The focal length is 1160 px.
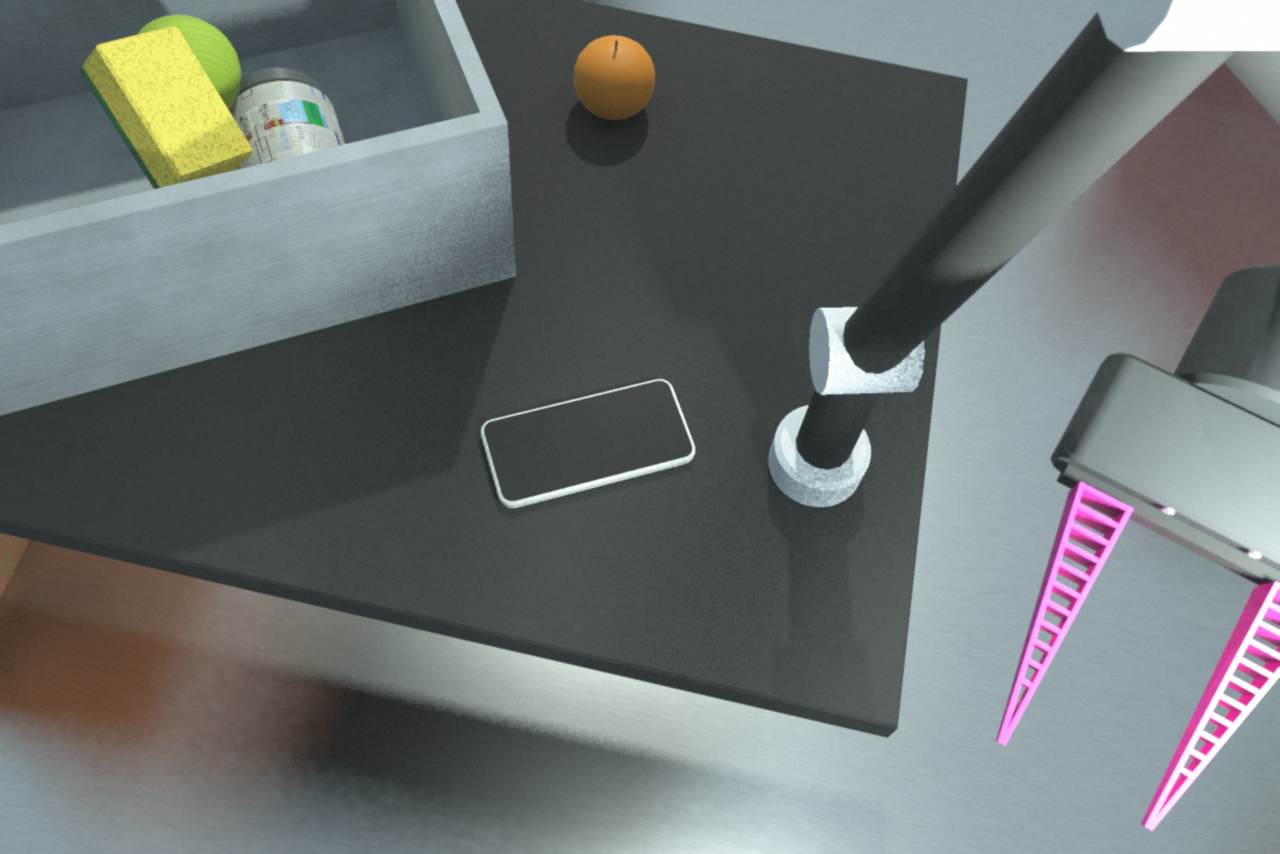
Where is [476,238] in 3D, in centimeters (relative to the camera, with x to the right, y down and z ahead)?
(-11.9, -13.8, 84.6)

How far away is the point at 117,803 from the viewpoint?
4.584ft

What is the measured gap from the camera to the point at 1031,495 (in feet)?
5.484

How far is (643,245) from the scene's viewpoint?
0.926 meters

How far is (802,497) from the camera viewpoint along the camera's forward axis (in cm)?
81.4

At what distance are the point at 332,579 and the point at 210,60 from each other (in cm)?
37.6

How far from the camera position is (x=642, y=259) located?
920mm

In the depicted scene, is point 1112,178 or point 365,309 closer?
point 365,309

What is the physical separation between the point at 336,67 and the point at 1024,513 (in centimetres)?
113.3

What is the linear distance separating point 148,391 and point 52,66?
11.89 inches

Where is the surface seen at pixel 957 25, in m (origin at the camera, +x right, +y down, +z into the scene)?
(0.581, -0.735, 2.122)

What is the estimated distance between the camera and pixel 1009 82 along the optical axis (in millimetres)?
2061

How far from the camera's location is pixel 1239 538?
0.438 metres

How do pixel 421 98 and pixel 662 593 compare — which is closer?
pixel 662 593

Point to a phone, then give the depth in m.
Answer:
(586, 443), 0.829 m

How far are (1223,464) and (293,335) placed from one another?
2.118ft

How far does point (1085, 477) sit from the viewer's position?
45.9 centimetres

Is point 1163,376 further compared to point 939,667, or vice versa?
point 939,667
